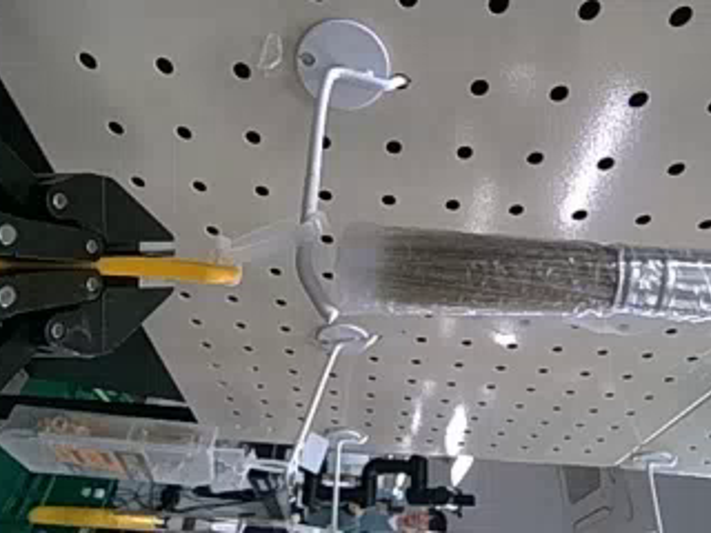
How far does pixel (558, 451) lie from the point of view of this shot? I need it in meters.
About 0.439 m
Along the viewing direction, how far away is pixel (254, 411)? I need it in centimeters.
About 41.9 cm
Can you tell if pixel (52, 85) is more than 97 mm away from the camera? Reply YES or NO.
YES
